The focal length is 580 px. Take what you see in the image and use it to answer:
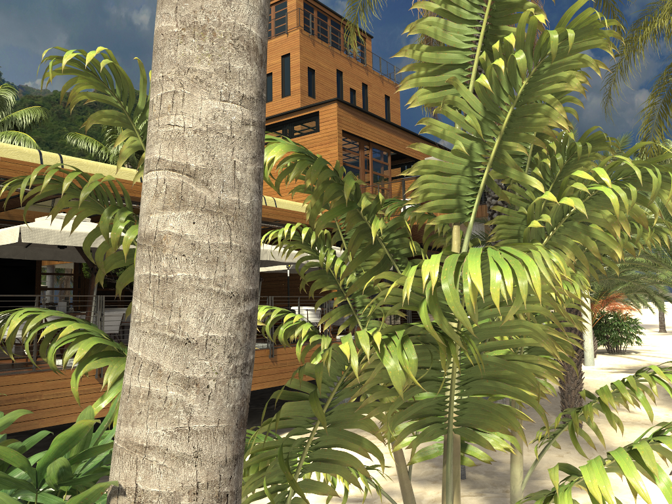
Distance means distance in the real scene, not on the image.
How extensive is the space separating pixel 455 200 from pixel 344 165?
48.7 feet

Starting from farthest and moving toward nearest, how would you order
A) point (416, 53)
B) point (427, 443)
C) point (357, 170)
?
point (357, 170), point (427, 443), point (416, 53)

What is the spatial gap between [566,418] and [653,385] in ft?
2.75

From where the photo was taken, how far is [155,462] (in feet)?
5.51

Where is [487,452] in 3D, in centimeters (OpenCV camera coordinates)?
(262, 365, 1004)

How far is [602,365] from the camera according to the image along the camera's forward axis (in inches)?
929

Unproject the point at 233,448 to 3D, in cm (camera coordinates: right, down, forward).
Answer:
(-31, 64, 180)

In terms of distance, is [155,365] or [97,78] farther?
[97,78]

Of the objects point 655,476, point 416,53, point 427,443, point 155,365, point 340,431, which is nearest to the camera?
point 155,365

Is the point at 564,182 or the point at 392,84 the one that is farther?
the point at 392,84

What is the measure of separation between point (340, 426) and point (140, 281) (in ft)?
6.08

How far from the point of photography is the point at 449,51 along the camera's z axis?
3535mm

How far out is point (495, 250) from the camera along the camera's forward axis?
6.70 ft

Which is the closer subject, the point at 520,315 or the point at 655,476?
the point at 655,476

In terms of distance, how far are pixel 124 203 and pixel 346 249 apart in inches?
311

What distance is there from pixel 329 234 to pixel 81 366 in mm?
2544

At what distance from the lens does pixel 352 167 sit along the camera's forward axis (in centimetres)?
1844

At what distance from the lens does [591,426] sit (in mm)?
5341

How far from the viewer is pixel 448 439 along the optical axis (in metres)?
3.07

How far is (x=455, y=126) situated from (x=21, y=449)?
295 cm

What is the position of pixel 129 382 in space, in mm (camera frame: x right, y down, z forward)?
(-627, 432, 1768)

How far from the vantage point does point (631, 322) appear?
28.9 meters

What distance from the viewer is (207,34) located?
6.03 ft
